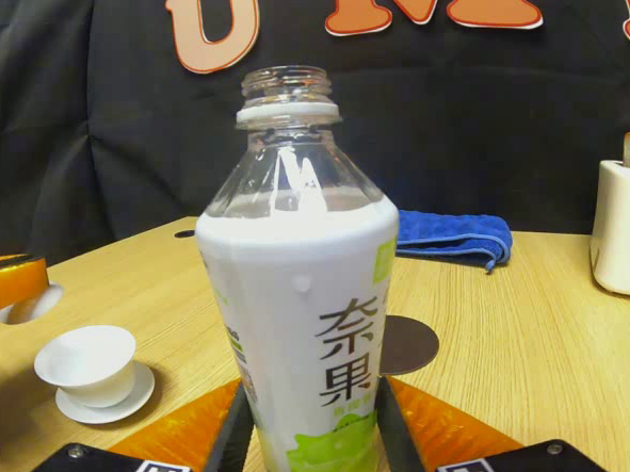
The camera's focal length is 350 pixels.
**Question:** does the camera sit more than 5 centimetres from the surface at x=254, y=375
Yes or no?
**Answer:** Yes.

**Question:** What is the distance between the camera and the surface at x=307, y=174? Round it.
**Answer:** Maybe 9 centimetres.

**Question:** Estimate how far from the lens the surface at x=393, y=123 is. Round it.
**Answer:** 50 centimetres from the camera.

**Question:** Less than 3.6 centimetres between the lens and the surface at x=67, y=451? Yes or no?
**Answer:** No.

**Question:** i need the depth for the surface at x=372, y=232
Round it.
**Answer:** It's 8 centimetres away.

**Question:** dist the surface at x=203, y=200 to the surface at x=67, y=451? Round it.
**Answer:** I'd say 73 centimetres.

**Question:** Find out if the surface at x=203, y=200 is farther than 50 centimetres from the camera
Yes or no?
**Answer:** Yes.

